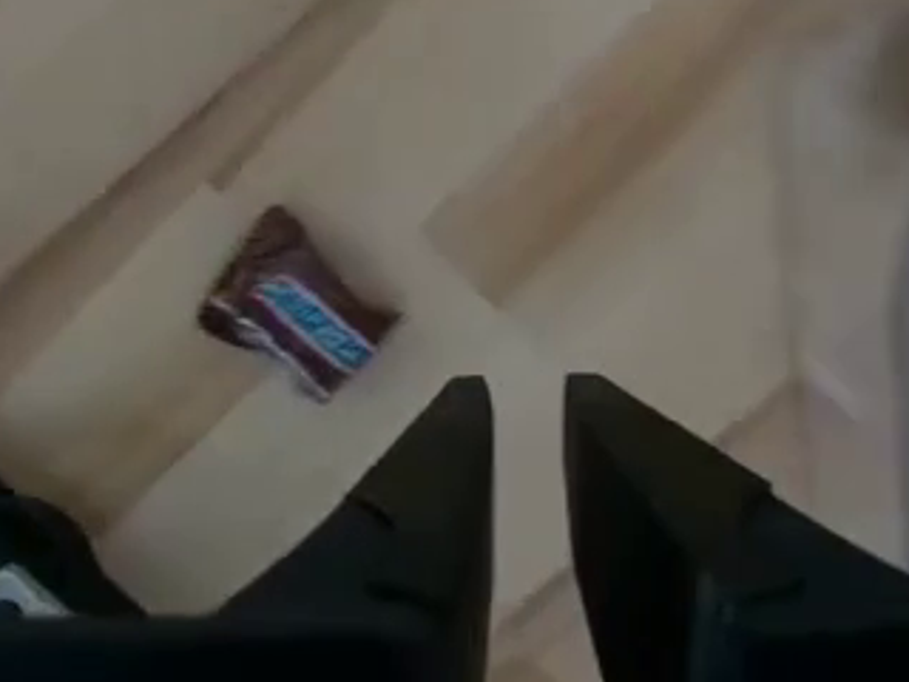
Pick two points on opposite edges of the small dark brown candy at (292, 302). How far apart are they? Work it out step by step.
Actual size ≈ 4.1 cm
Edges: (230, 260), (371, 356)
Size in pixels = √((371 − 230)² + (356 − 260)²) = 171 px
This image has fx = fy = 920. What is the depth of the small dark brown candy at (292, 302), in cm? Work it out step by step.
Depth = focal length × actual size / size in pixels = 920 × 4.1 / 171 = 22.1 cm
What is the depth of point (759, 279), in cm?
23.0
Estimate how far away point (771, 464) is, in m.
0.24
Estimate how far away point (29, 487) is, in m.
0.25
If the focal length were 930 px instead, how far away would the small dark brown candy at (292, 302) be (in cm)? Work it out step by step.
Depth = focal length × actual size / size in pixels = 930 × 4.1 / 171 = 22.3 cm
